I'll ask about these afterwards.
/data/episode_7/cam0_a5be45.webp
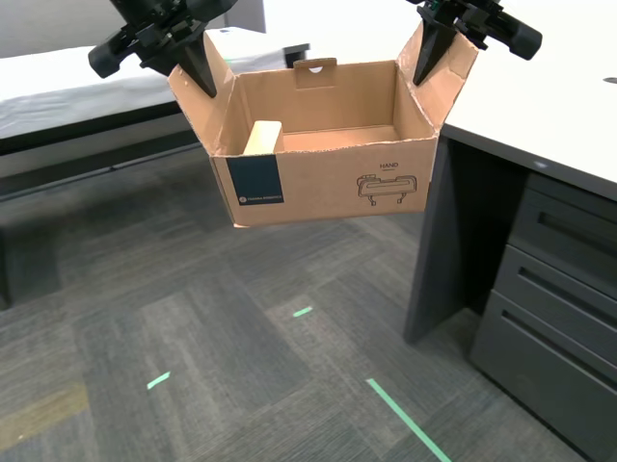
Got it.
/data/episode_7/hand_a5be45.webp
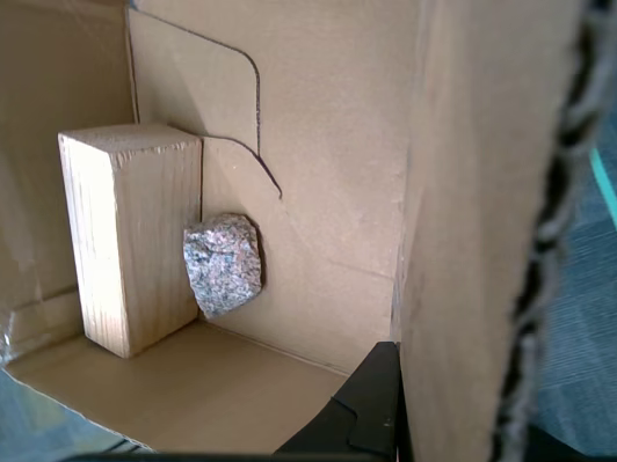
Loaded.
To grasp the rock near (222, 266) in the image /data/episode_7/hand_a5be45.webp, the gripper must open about 4.2 cm.
